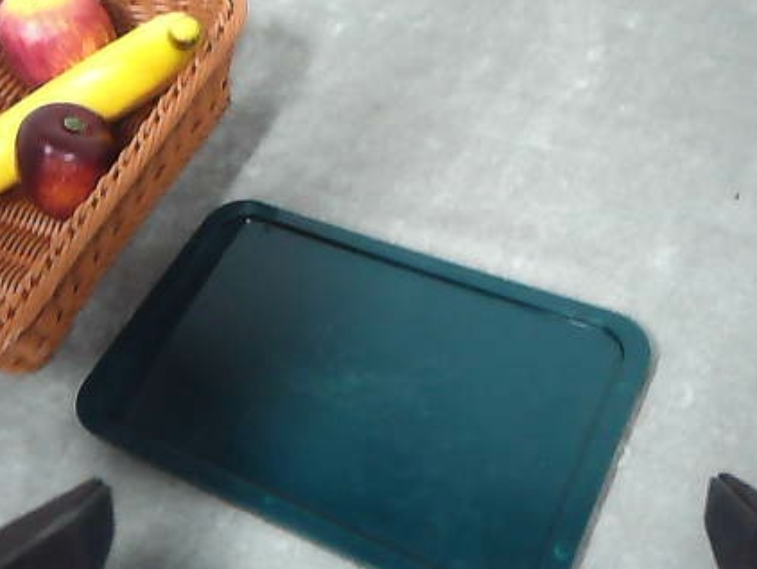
With respect to the gripper tips, the lateral displacement of the dark tray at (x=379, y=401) is 1.5 cm left.
Only counting the approach direction, the dark tray is forward of the fingertip plane by 25.6 cm.
